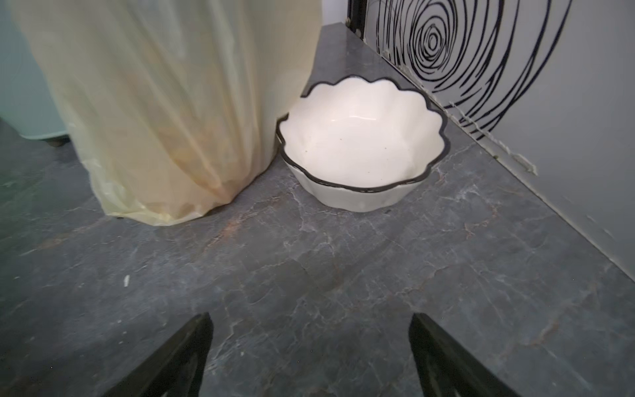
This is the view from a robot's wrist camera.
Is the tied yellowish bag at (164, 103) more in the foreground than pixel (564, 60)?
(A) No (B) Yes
B
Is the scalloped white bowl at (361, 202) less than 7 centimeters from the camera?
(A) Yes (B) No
B
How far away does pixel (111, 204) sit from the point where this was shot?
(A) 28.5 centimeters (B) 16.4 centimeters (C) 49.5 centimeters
B
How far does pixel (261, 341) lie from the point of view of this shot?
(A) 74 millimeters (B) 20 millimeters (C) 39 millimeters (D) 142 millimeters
D
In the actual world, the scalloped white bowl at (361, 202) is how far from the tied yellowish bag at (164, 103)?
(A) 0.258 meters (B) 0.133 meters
B
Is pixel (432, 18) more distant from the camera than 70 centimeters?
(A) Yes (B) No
B
